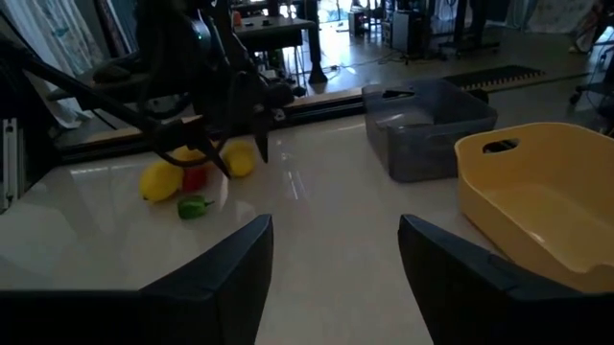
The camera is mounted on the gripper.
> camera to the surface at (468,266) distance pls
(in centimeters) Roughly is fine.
7 centimeters
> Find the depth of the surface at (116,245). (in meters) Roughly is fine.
0.36 meters
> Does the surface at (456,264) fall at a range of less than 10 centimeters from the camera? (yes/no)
yes
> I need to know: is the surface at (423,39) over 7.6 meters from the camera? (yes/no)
no
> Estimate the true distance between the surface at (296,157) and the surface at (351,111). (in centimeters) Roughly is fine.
19 centimeters
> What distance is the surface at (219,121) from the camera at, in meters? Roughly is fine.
0.38 meters
